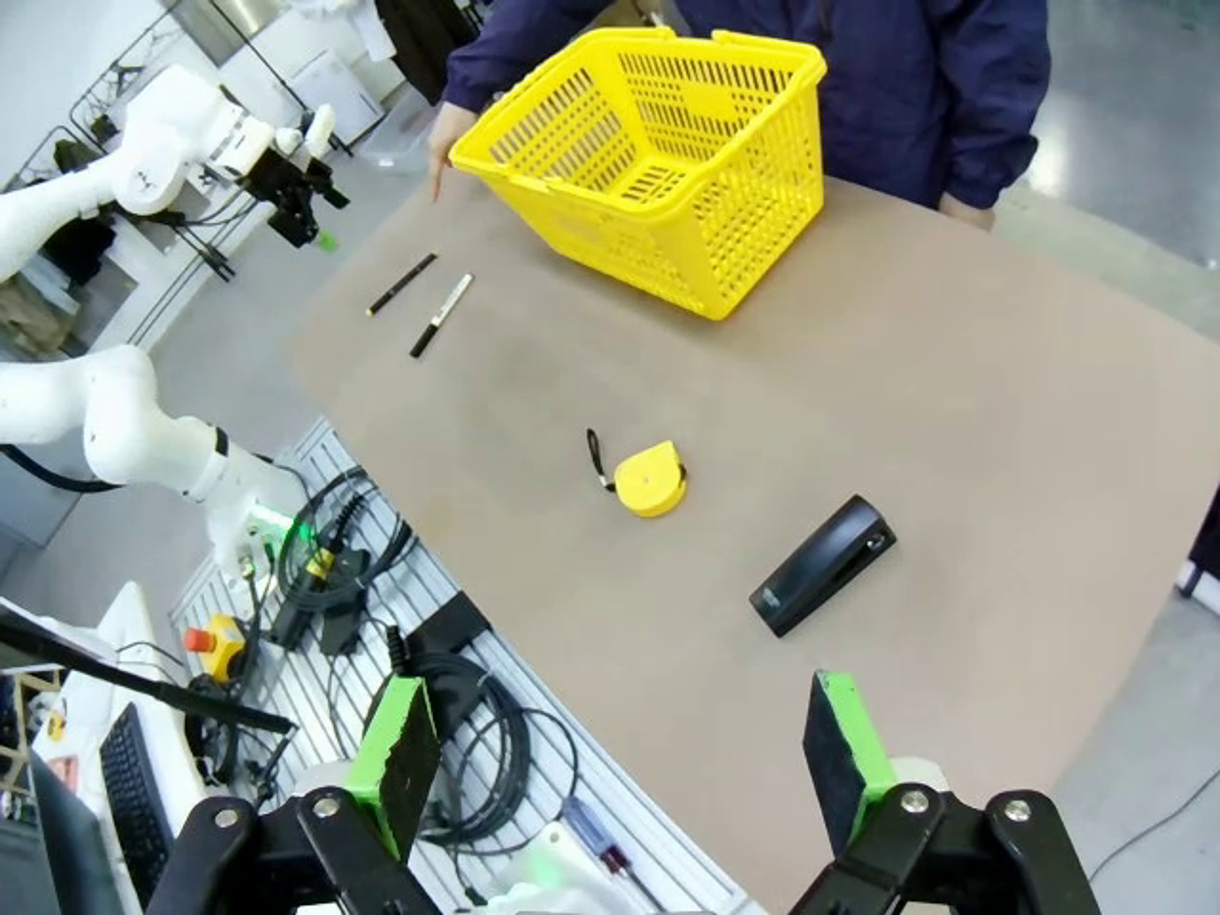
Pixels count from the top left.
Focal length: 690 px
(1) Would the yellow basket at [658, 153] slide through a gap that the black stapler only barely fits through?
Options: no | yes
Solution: no
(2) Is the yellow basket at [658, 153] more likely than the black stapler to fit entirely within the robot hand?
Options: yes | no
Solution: no
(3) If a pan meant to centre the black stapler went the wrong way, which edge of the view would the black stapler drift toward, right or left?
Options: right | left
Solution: right
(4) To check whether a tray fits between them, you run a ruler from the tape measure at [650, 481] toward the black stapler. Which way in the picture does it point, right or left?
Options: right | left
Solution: right
